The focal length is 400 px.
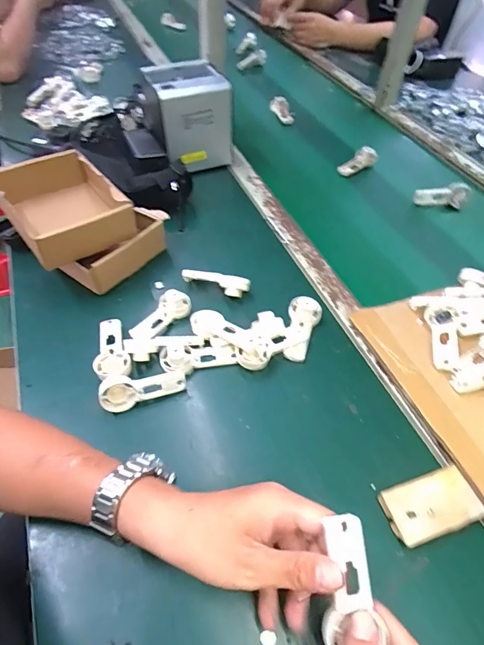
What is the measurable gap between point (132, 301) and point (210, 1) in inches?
23.59

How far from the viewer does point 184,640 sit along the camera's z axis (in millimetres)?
322

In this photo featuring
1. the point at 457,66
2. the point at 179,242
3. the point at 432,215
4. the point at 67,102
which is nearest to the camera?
the point at 179,242

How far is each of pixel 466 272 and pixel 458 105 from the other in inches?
25.56

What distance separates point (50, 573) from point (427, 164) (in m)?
0.866

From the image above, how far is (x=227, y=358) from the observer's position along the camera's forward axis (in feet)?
1.607

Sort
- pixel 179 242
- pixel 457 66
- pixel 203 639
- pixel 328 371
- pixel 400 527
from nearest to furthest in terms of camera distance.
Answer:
pixel 203 639
pixel 400 527
pixel 328 371
pixel 179 242
pixel 457 66

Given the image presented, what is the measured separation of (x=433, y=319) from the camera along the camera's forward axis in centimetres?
50.3

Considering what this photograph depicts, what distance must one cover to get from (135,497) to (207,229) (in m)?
0.449

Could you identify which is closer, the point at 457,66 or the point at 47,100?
the point at 47,100

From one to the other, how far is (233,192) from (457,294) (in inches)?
16.02

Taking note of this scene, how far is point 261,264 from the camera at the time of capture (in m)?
0.606

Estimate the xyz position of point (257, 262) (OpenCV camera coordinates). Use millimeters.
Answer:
(24, -92, 611)

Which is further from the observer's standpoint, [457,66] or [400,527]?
[457,66]

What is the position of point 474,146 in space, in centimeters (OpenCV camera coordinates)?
(50.2, -38.0, 86.1)

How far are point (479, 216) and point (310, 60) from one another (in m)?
0.811

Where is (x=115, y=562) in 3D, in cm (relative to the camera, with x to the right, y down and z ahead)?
(-11.3, 21.4, 35.5)

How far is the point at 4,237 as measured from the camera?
603 mm

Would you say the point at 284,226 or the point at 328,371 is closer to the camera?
the point at 328,371

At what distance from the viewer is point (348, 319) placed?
21.04 inches

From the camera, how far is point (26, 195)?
614 millimetres

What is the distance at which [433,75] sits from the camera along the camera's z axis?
1.162 m

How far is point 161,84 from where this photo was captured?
65.7 centimetres
